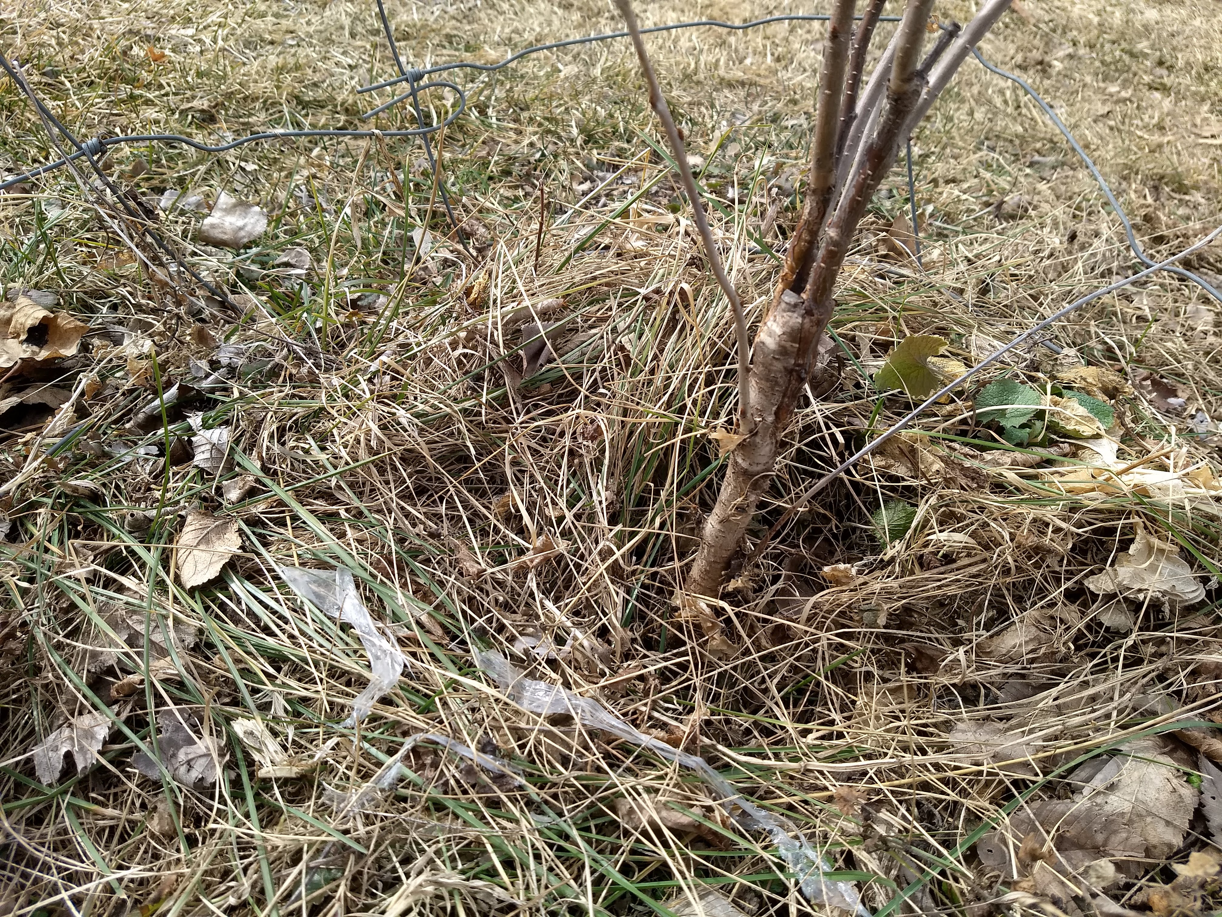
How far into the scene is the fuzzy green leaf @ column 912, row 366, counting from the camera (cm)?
43.5 cm

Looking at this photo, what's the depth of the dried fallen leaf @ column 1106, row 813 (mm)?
376 mm

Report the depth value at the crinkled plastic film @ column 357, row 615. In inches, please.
16.0 in

